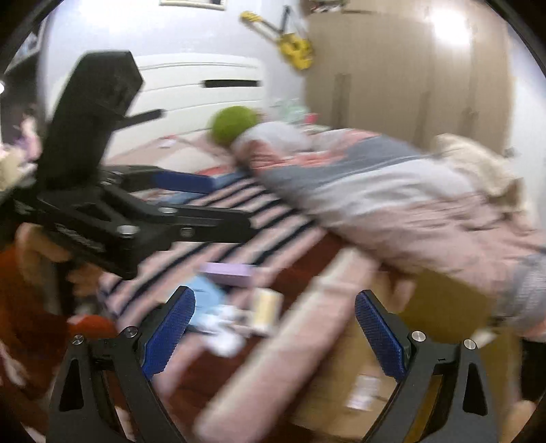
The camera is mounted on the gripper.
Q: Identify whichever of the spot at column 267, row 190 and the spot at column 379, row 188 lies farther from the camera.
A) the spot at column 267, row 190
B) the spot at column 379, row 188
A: A
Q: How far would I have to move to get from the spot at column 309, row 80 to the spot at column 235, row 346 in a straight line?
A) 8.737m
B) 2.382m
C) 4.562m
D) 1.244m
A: B
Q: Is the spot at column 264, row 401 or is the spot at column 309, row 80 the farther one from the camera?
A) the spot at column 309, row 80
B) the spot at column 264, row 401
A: A
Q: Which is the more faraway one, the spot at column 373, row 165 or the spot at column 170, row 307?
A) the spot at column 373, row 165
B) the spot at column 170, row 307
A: A
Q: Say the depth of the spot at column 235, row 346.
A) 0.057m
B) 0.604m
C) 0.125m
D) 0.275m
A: D
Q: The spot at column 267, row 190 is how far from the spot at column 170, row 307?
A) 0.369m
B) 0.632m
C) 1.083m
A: B
